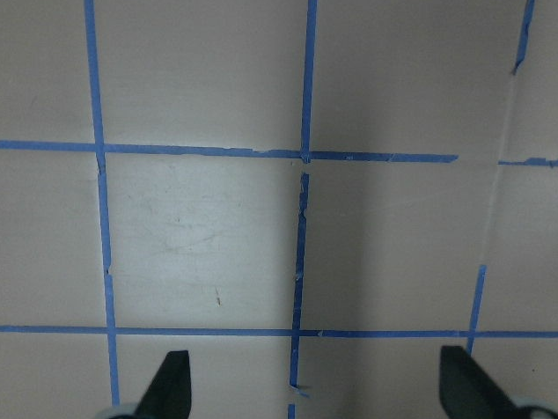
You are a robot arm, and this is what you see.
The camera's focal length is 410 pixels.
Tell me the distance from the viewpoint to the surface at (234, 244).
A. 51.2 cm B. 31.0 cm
A
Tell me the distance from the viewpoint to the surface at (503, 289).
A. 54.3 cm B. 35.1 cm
A
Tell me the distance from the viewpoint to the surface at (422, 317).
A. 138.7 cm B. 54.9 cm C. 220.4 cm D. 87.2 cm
B
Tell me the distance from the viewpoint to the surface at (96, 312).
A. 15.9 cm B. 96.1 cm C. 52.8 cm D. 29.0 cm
C
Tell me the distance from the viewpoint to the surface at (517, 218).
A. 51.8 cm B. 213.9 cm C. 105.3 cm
A
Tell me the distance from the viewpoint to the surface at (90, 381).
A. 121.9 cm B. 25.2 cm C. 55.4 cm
C
